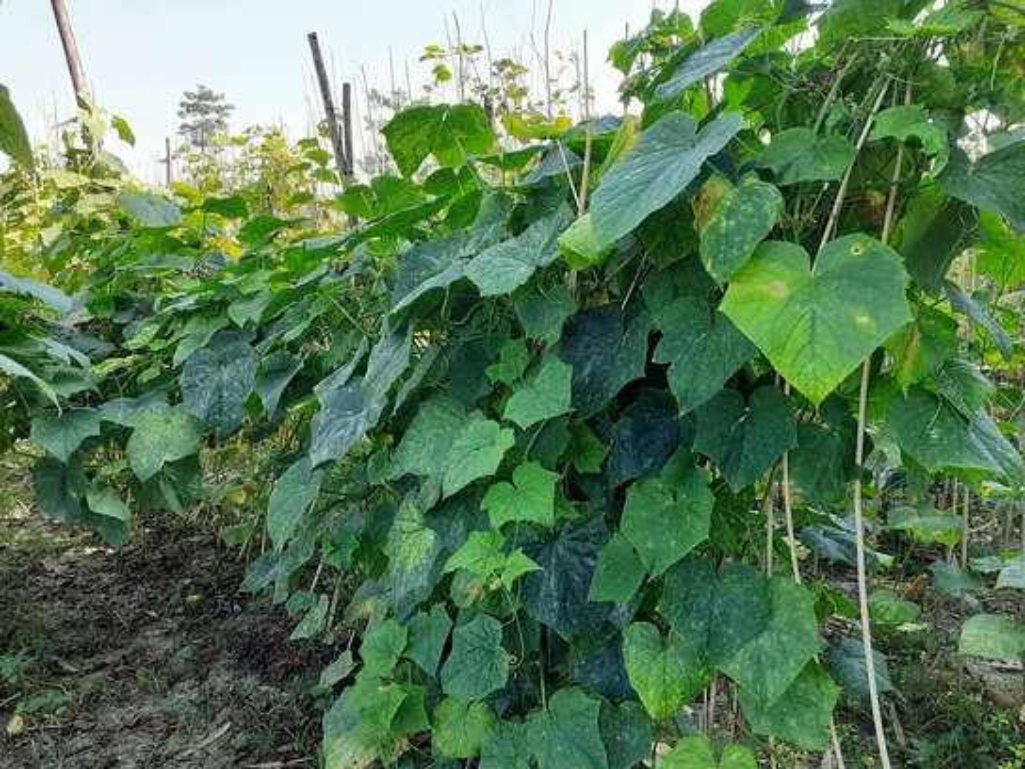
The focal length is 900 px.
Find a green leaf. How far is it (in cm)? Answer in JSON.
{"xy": [818, 308], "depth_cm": 79.1}
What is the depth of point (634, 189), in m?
0.862
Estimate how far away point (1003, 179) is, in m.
0.843
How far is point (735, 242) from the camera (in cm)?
83.5
